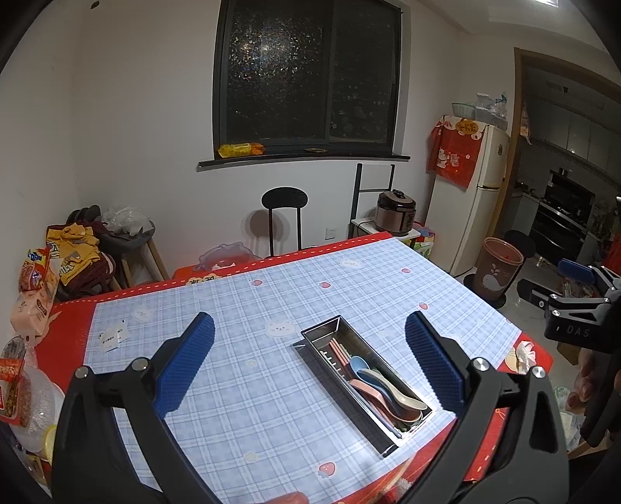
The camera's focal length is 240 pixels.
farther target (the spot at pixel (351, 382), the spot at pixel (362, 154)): The spot at pixel (362, 154)
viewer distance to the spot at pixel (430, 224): 201 centimeters
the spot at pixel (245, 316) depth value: 52 centimeters
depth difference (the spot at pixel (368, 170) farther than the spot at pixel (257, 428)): 135 centimeters
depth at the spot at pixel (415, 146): 176 centimeters
